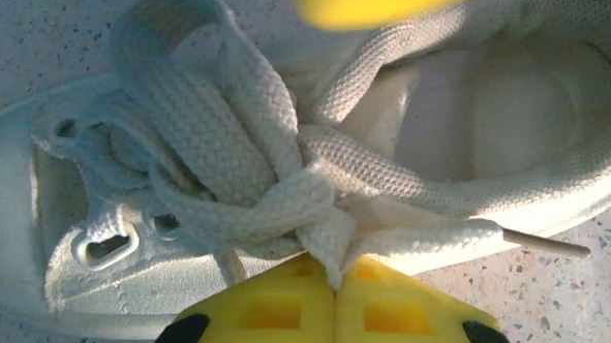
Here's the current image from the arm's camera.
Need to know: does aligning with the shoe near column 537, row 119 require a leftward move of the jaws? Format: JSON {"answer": false}
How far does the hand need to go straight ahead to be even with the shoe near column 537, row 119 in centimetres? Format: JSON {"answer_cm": 5.5}
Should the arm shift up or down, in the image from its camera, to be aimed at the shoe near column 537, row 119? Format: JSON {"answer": "up"}
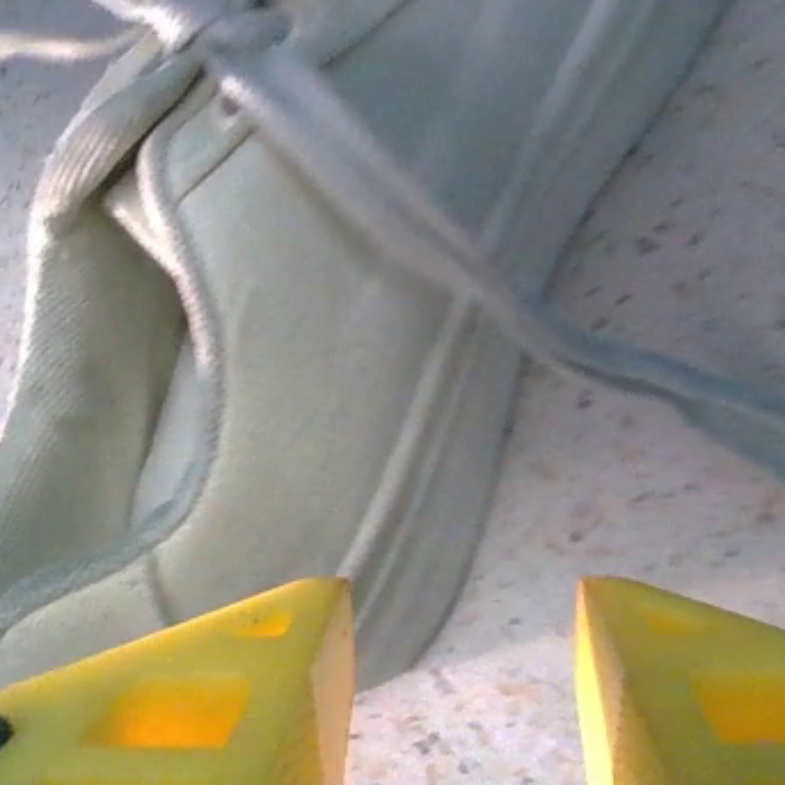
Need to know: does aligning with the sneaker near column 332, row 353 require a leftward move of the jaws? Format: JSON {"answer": true}
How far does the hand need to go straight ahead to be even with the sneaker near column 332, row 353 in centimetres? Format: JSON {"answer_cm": 5.7}
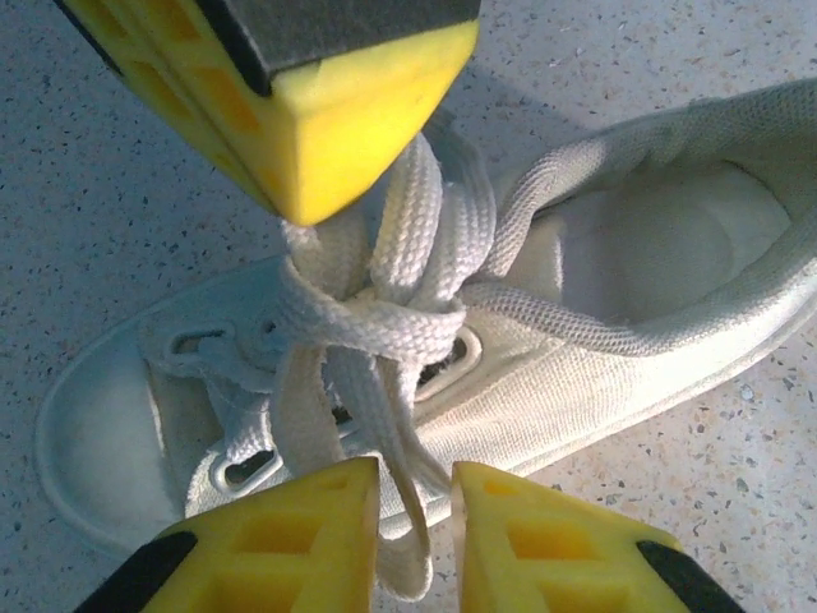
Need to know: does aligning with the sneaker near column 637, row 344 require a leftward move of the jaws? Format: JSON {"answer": false}
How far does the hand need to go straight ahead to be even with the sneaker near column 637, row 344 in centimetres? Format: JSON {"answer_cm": 1.7}
